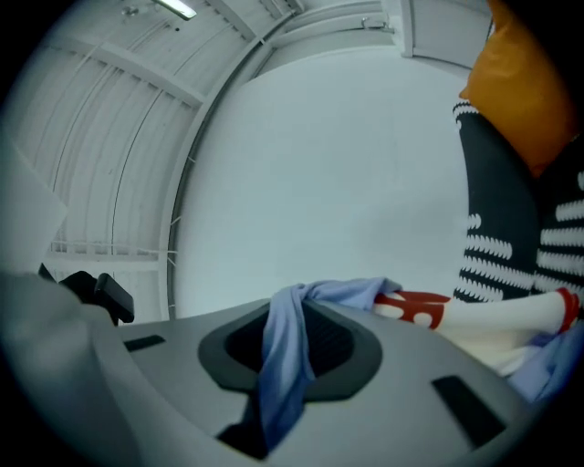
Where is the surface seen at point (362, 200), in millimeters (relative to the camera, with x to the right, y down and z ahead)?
(229, -105, 416)

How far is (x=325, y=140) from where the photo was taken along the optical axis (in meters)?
0.498

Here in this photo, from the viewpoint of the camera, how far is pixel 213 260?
2.579 feet

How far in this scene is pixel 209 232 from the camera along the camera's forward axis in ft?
2.736

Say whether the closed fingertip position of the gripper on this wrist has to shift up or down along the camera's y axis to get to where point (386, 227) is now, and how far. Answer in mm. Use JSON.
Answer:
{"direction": "up", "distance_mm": 67}

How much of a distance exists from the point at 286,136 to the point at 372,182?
47.4 centimetres

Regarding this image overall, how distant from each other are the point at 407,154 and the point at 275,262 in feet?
2.092

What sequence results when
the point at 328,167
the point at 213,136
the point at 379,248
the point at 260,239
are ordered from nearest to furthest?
the point at 379,248
the point at 328,167
the point at 260,239
the point at 213,136

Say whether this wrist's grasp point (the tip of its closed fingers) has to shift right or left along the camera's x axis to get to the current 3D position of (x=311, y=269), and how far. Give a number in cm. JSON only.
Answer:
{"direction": "right", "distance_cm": 7.4}

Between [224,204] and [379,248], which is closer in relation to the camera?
[379,248]

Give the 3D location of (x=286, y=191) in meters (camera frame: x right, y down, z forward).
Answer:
(-0.029, -0.174, 0.566)

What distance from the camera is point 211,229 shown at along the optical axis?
0.825 m

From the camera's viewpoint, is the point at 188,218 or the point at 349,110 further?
the point at 188,218

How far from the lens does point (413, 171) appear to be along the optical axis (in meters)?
0.336

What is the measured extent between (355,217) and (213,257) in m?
0.817

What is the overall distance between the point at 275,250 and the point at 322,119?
2.061 feet

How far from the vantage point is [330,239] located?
18.05 inches

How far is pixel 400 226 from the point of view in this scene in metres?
0.353

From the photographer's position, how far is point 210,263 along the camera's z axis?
0.804m

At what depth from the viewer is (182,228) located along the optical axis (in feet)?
3.611

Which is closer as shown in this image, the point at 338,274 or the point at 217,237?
the point at 338,274

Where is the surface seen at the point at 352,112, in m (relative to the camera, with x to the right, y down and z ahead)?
(0.254, -0.508, 0.446)

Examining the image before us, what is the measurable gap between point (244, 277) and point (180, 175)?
4.075 feet

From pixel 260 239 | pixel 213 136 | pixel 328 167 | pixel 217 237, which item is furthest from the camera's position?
pixel 213 136

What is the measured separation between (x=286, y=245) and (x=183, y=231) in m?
1.116

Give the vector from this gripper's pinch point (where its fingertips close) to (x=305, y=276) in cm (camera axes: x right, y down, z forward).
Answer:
(5.2, 11.2, 38.3)

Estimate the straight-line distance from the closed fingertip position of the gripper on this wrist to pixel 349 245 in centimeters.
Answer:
37.2
